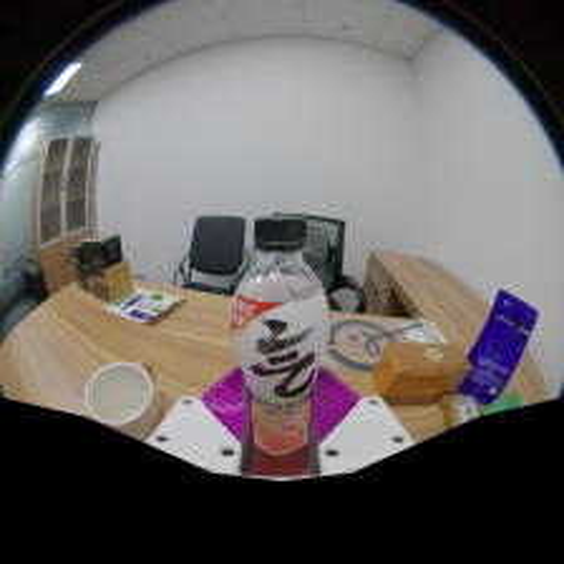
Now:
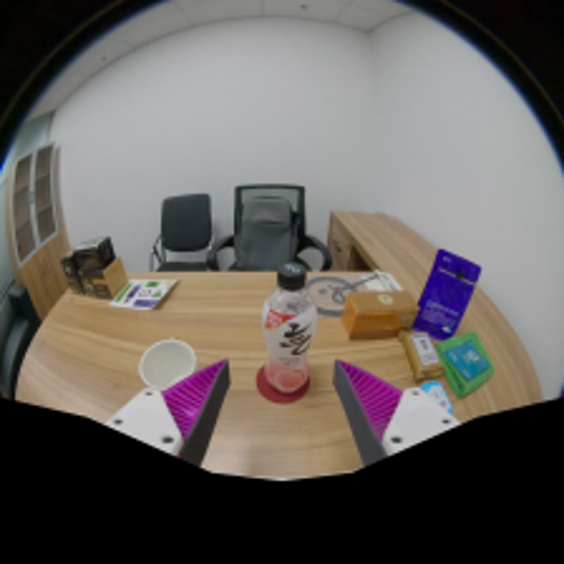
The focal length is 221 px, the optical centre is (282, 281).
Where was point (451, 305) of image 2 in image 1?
[503, 362]
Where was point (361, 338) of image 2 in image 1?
[395, 404]
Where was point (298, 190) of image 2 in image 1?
[338, 224]
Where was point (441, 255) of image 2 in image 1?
[502, 298]
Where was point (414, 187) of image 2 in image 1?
[458, 229]
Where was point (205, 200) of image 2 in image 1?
[240, 224]
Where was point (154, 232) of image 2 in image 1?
[184, 249]
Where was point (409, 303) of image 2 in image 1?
[459, 360]
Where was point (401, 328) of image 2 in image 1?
[446, 392]
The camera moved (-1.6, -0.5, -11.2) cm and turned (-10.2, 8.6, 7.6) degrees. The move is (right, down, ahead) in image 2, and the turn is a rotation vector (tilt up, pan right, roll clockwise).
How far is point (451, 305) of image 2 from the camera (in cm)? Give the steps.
Same point in image 1: (503, 362)
Lens distortion: too large to triangulate
Depth ≈ 37.5 cm
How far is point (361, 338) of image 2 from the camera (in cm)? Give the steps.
Same point in image 1: (395, 404)
Lens distortion: too large to triangulate
Depth ≈ 42.0 cm
